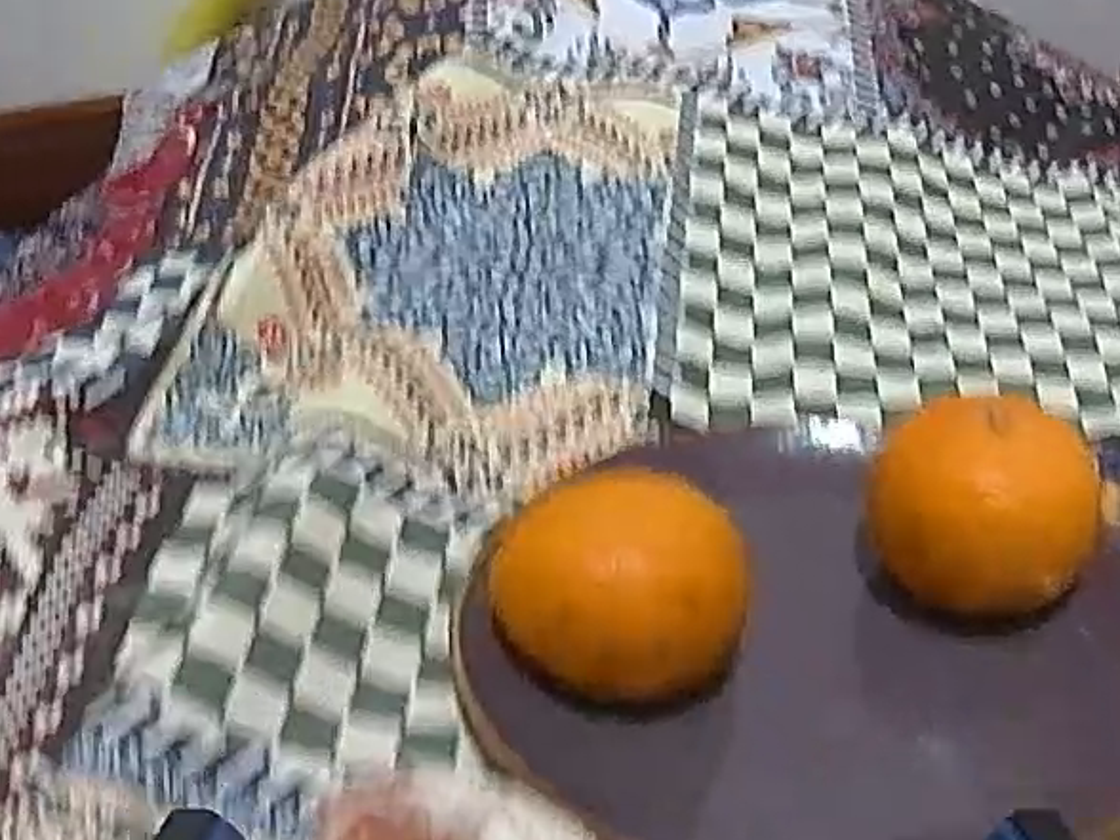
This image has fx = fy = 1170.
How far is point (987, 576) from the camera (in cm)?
29.9
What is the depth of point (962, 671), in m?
0.305
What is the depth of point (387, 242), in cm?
42.9
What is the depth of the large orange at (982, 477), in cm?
32.0
